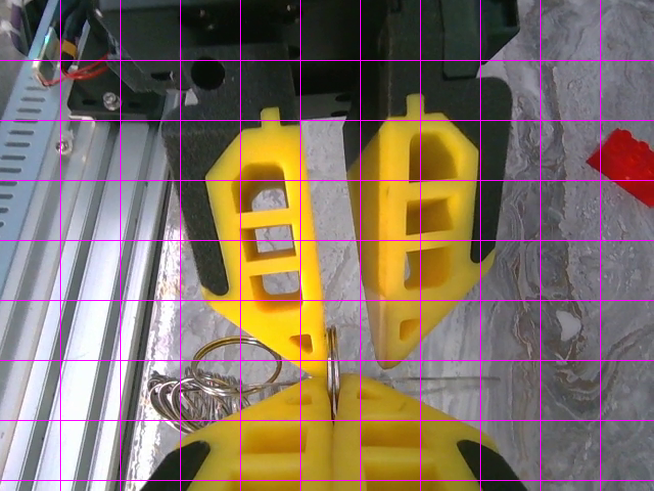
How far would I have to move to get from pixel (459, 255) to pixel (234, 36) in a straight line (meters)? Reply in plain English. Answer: The distance is about 0.066 metres.
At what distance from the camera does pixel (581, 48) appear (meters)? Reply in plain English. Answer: It's 0.392 metres away.
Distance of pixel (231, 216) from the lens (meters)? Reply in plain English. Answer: I'd say 0.081 metres.
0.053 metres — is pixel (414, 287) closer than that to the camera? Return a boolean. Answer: False
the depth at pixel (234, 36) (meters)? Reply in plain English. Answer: Close to 0.078 metres.
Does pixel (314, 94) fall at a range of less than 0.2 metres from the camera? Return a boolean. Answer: True
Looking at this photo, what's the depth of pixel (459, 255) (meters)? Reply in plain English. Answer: The depth is 0.090 metres.
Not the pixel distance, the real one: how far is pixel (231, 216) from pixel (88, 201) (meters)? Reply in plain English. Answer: My estimate is 0.262 metres.
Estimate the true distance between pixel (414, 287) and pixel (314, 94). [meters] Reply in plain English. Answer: About 0.061 metres, straight-line.
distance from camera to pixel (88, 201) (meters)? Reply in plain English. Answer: Maybe 0.289 metres.
